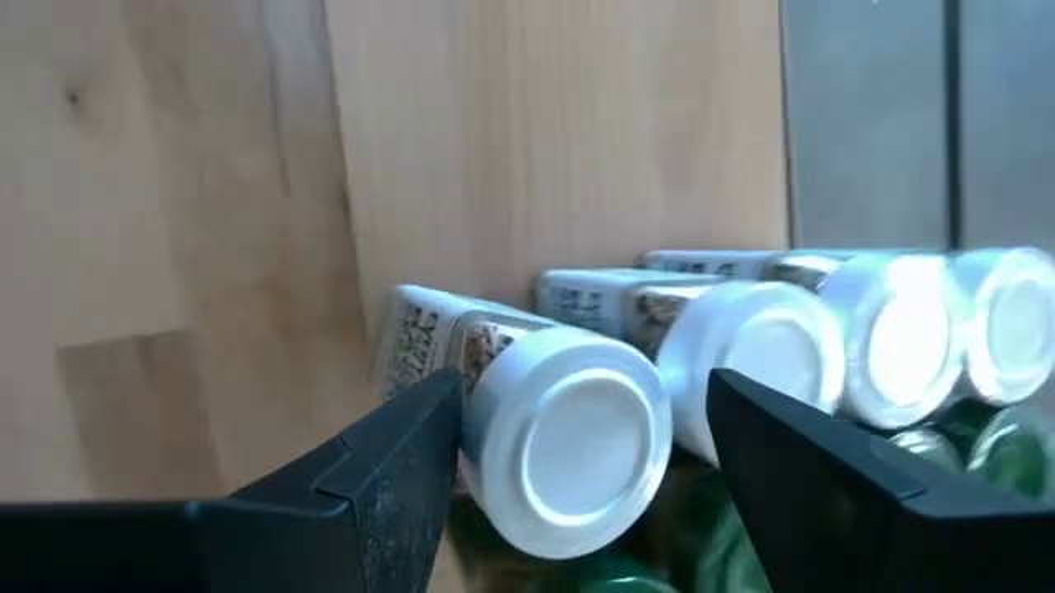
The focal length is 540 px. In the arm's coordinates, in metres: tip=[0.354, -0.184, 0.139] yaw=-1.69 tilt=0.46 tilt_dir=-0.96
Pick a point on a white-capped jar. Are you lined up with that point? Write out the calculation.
White-capped jar: pixel (566, 412)
Going straight down, the gripper lands at: (589, 390)
Gap right in the picture ≈ -0.008 m
Gap up in the picture ≈ -0.002 m
Picture right, in the arm's axes = (cos(yaw), sin(yaw)) = (cos(-1.69), sin(-1.69)) = (-0.119, -0.993)
Picture up, in the arm's axes = (-sin(yaw), cos(yaw)) = (0.993, -0.119)
Move = gap right · picture right + gap up · picture up = -0.008 · (-0.119, -0.993) + (-0.002) · (0.993, -0.119) = (-0.001, 0.008) m
New position = tip + move = (0.354, -0.184) + (-0.001, 0.008) = (0.353, -0.176) m
Length of the move = √((-0.001)² + 0.008²) = 0.008 m
Lined up (within 0.02 m)? 0.008 < 0.02, so yes
